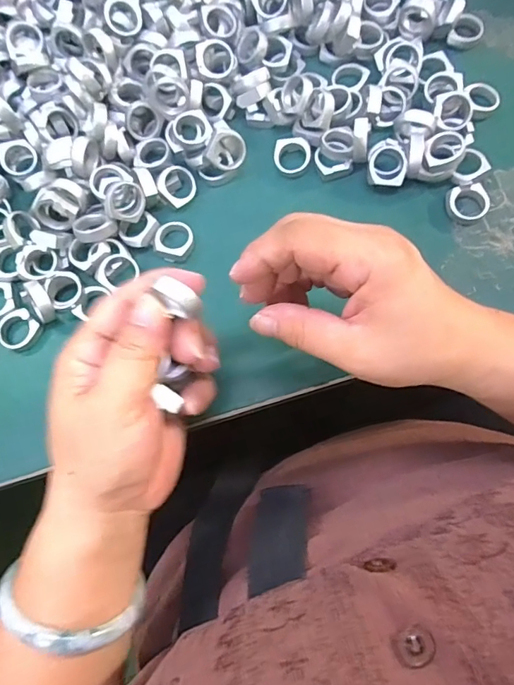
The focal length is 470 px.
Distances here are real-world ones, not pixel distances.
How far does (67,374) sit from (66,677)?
15.1 centimetres

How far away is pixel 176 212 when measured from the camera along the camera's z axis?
330 mm

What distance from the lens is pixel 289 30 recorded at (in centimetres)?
34.4

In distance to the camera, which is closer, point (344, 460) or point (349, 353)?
point (349, 353)

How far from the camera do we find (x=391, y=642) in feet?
0.55

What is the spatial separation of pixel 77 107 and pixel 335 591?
0.33m

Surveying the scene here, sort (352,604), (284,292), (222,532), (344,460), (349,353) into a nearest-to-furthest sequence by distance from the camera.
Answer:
(352,604) → (349,353) → (284,292) → (222,532) → (344,460)

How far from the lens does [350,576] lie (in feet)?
0.65

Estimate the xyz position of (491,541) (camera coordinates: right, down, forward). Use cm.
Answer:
(9.3, 7.8, 18.6)

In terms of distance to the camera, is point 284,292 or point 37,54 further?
point 37,54

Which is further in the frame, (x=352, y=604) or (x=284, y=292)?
(x=284, y=292)

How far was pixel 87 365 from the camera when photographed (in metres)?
0.21

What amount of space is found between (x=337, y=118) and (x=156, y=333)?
0.699 feet

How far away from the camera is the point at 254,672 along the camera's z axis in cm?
16.9

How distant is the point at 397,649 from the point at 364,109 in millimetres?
307

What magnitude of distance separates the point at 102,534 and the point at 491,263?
27.7 centimetres

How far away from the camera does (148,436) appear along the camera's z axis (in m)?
0.21

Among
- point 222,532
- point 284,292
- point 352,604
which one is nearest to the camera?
point 352,604

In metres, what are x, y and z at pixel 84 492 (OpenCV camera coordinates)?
(-0.075, 0.065, 0.205)

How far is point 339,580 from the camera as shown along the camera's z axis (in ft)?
0.65

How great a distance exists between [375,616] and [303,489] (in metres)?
0.11

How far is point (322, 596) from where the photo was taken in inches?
7.65

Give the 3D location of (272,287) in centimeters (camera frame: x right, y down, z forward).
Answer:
(0.8, -2.8, 24.2)
